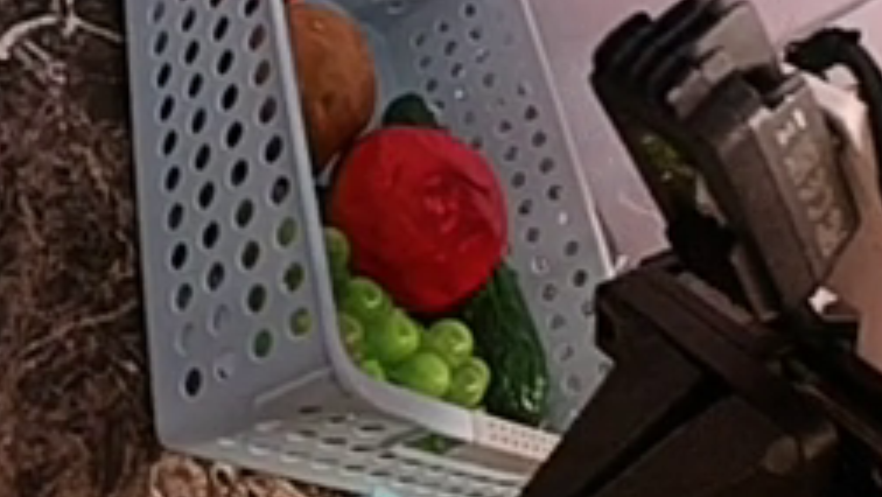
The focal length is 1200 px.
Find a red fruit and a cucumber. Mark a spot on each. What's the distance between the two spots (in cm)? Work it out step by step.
Red fruit: pixel (418, 201), depth ≈ 45.2 cm
Cucumber: pixel (502, 323), depth ≈ 49.3 cm
Gap in the image plane ≈ 6.8 cm
Depth gap = 49.3 − 45.2 = 4.1 cm
Total distance = √(gap in the image plane² + depth gap²) = √(6.8² + 4.1²) = 7.9 cm
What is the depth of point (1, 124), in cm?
38.6
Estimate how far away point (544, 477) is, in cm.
22.0
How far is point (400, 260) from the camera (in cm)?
45.3
